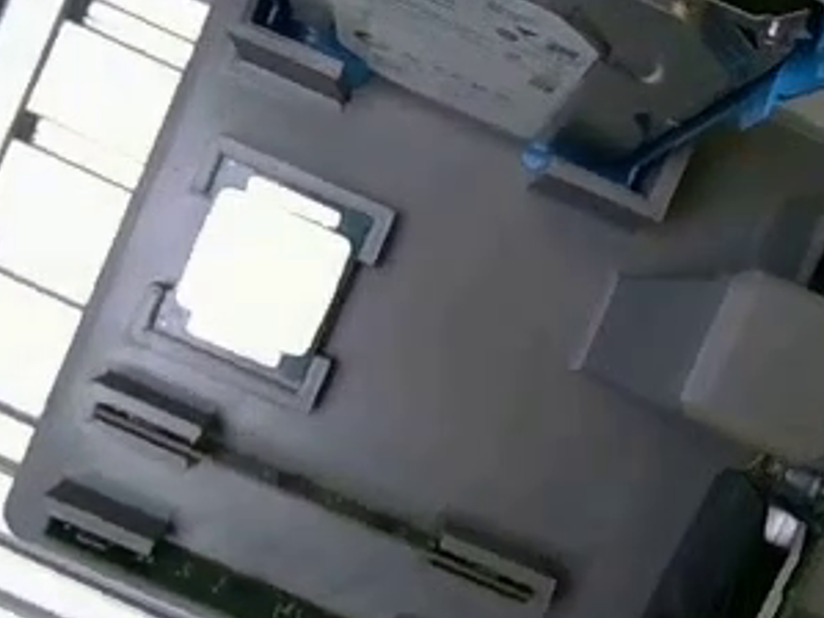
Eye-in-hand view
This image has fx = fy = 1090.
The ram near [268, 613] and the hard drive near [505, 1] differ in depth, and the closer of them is the hard drive.
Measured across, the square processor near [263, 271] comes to 1.7 in.
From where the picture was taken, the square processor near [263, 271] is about 12.3 in away.
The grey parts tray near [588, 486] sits 12.9 in from the camera.
